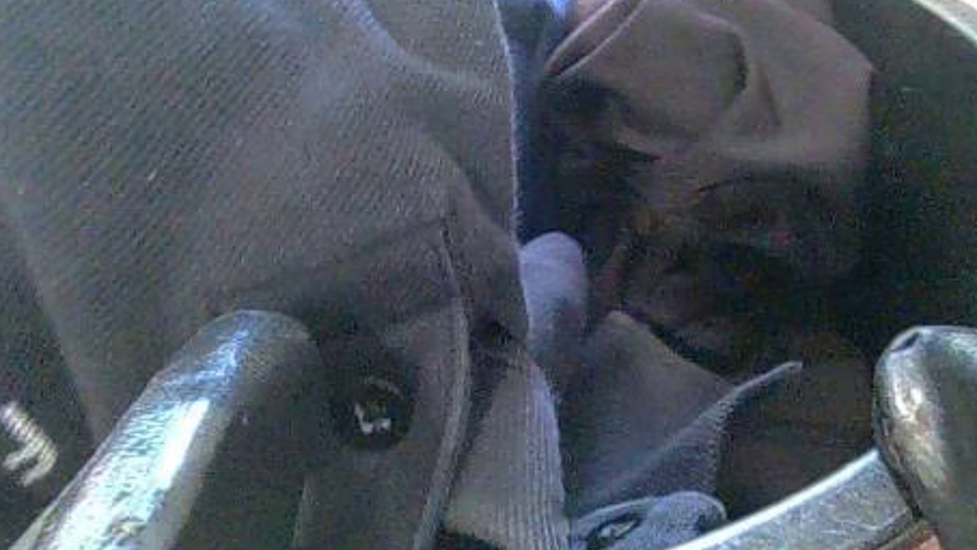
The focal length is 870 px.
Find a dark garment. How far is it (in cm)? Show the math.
Location: (706, 91)
Edges: (546, 130), (865, 146)
Apparent size = √((865 − 546)² + (146 − 130)²) = 319 px
Real size ≈ 7.9 cm
Distance from the camera = focal length × real size ÷ apparent size = 870 × 7.9 ÷ 319 = 21.5 cm
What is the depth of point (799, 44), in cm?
21.0
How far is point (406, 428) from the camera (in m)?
0.106
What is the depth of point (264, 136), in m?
0.101
